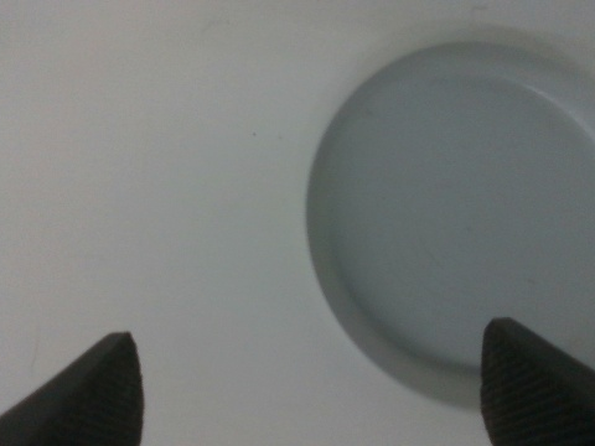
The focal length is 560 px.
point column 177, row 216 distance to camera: 0.276 meters.
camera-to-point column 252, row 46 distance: 0.295 meters.
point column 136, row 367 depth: 0.117 meters.
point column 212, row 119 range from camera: 0.286 meters.
